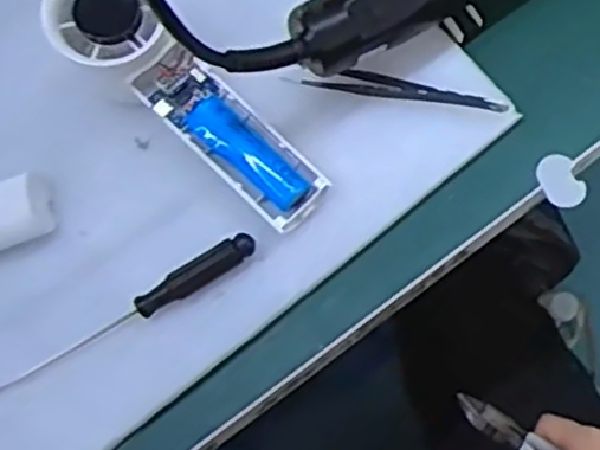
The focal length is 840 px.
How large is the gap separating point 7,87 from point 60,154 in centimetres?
5.0

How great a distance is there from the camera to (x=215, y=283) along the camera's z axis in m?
0.418

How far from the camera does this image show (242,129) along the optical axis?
41.6cm

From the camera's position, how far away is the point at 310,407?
1.084m

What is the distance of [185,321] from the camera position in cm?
41.6

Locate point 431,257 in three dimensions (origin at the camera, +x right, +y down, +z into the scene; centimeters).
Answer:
(6.4, 1.6, 40.7)

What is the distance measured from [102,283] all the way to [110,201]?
4.1 centimetres

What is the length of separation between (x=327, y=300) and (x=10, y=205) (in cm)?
16.2

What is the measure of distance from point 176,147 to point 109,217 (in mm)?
48

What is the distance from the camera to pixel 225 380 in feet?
1.344

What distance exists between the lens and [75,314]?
429 mm

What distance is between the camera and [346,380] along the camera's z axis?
108.1 centimetres

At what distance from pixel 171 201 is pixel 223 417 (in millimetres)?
111

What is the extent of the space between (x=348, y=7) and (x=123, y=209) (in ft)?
0.498

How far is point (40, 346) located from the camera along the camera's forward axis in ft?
1.404

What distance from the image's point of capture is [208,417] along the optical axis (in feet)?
1.327

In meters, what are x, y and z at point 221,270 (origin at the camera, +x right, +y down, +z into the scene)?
(-0.036, 0.021, 0.417)

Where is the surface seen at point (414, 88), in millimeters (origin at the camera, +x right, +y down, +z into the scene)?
(58, -70, 421)
